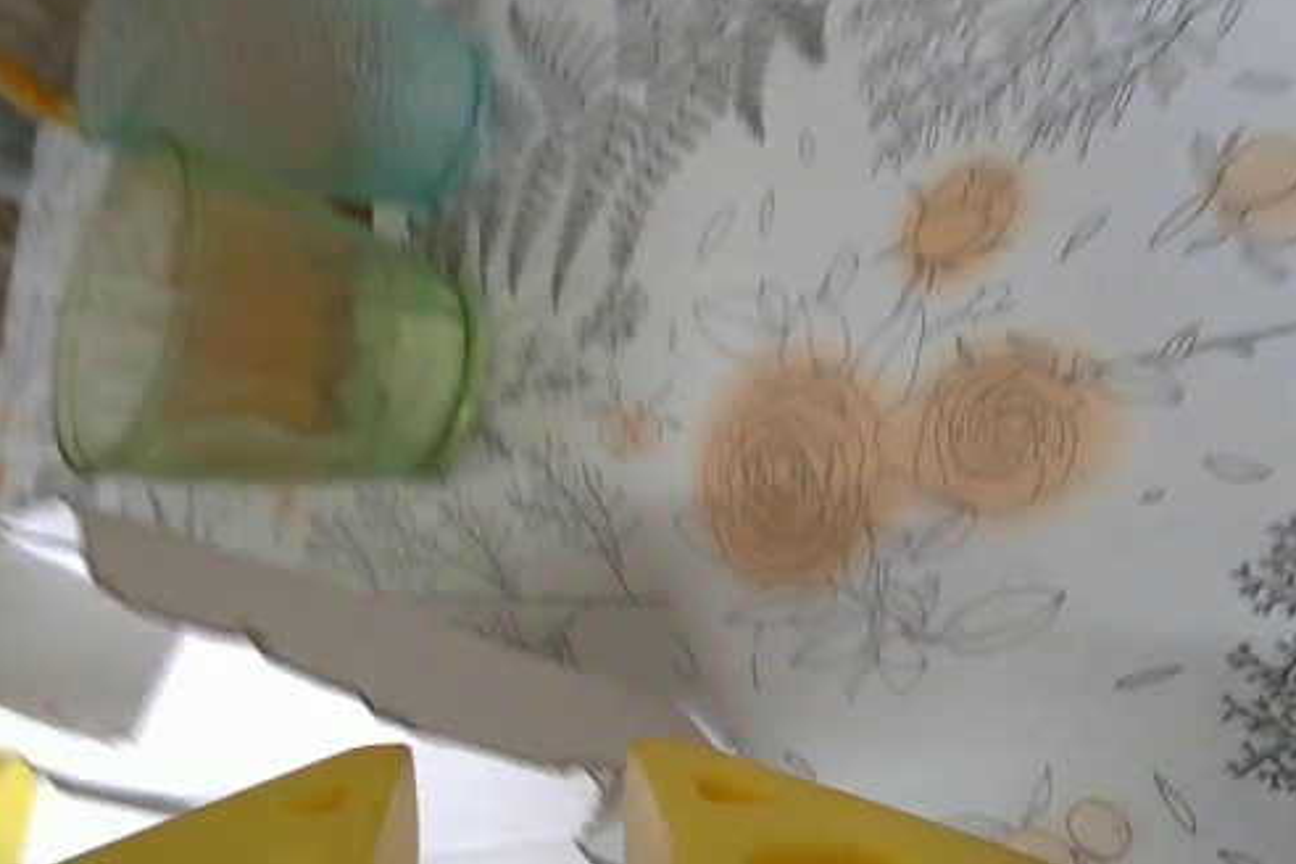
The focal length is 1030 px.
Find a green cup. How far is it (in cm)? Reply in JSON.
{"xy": [251, 335], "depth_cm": 22.5}
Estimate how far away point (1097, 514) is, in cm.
15.6
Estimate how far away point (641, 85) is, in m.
0.253
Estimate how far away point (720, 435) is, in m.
0.215
